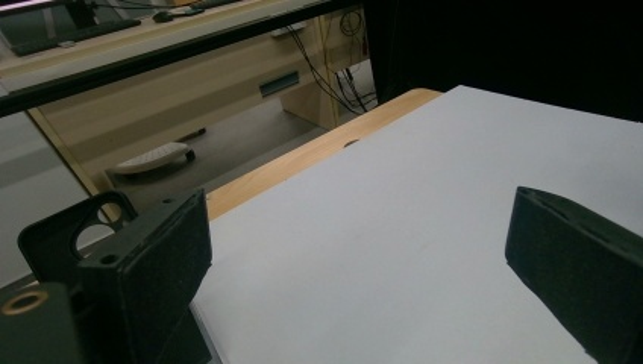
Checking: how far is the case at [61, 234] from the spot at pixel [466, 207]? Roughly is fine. roughly 39 cm
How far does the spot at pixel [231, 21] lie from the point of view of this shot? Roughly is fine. roughly 124 cm
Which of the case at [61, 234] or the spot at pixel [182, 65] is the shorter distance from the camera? the case at [61, 234]
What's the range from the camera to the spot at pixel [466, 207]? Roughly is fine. roughly 37 cm
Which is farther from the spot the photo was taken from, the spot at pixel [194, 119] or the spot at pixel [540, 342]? the spot at pixel [194, 119]
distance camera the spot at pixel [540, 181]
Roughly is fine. roughly 38 cm
